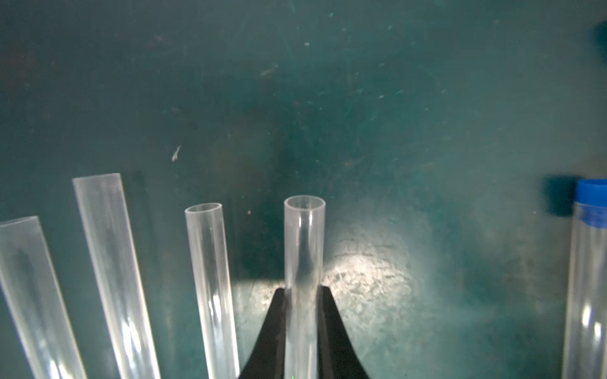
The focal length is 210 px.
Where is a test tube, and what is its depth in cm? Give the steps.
Pixel: (203, 215)
Endpoints: (196, 293), (230, 290)
Apparent span = √((230 − 196)² + (293 − 290)²) = 34 px
True span ≈ 1.6 cm
Distance = focal length × true span ÷ apparent span = 210 × 1.6 ÷ 34 = 9.9 cm
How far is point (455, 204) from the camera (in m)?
0.10
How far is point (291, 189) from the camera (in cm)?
9.9
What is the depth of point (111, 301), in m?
0.10
